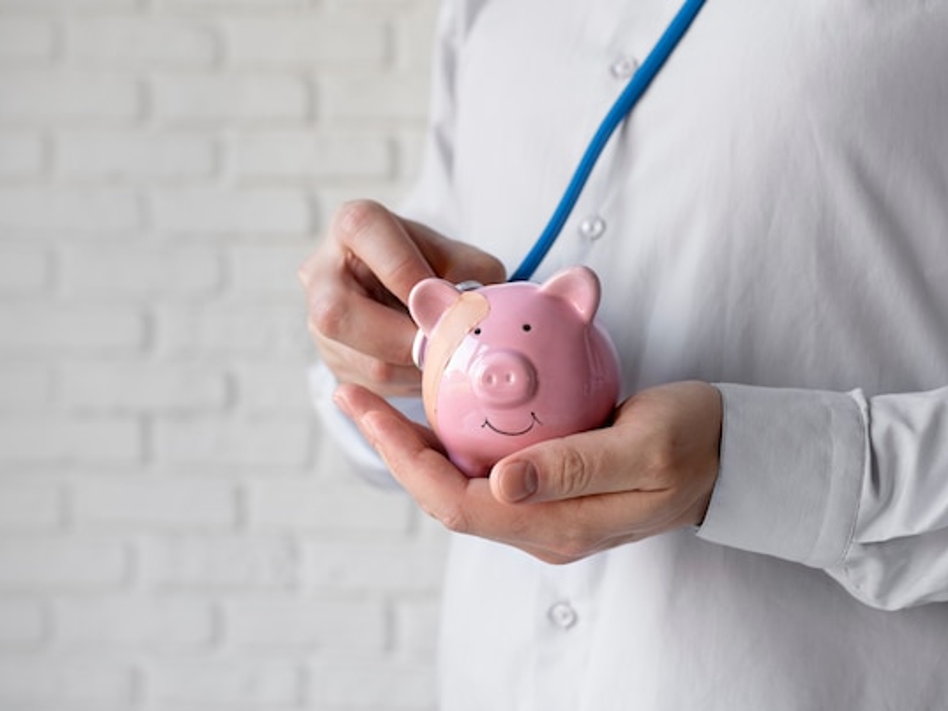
The piggy bank at (512, 364) width? Give it in millimetres. Format: JSON Answer: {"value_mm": 85}
Grasp planning: width of the sleeve cuff at (788, 473)? Give it in millimetres. Format: JSON Answer: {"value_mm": 63}
I want to know how far the piggy bank at (512, 364) is from the camera. Give it in millimetres. Format: JSON Answer: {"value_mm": 811}
Tell me the distance from the viewpoint to the sleeve cuff at (788, 473). Give it in millimetres. Format: JSON Answer: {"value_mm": 823}
dist the sleeve cuff at (788, 473) to the piggy bank at (512, 364)? Give it in millimetres. Format: JSON Answer: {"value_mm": 130}
